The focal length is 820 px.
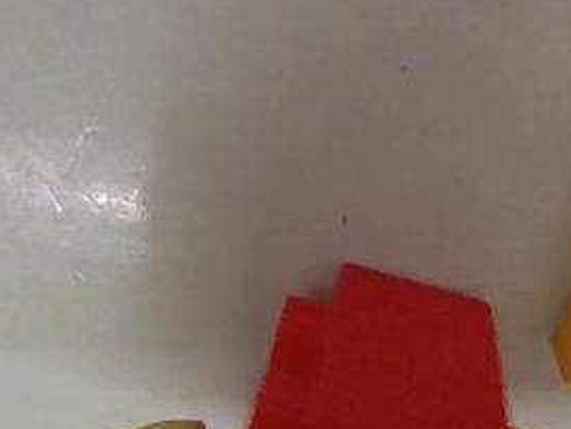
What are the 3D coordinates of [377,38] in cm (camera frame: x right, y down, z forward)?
(1.0, -2.0, 9.1)

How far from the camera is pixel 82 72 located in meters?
0.097

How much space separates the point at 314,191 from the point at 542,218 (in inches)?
1.08

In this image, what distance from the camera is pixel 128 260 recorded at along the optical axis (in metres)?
0.106

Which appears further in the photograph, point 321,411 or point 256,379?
point 256,379

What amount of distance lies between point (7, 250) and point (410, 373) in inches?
2.17

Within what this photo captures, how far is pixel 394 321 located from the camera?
0.093 metres

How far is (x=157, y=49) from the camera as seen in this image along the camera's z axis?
3.73 inches

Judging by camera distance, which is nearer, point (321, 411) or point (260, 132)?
point (321, 411)

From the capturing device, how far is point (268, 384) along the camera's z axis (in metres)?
0.085

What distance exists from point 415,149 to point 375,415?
3.2 cm

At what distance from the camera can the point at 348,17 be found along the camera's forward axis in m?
0.090

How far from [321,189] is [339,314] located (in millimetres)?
16

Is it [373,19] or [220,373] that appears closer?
[373,19]

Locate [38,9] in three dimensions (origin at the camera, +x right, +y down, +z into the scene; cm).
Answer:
(-2.8, -2.4, 9.5)

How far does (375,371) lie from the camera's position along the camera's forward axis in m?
0.084

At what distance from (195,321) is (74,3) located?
1.67 inches

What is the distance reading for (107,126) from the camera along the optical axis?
99 millimetres

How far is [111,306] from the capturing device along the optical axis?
0.357ft

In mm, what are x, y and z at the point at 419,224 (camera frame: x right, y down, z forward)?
(16, 1, 99)

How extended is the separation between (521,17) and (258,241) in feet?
0.135
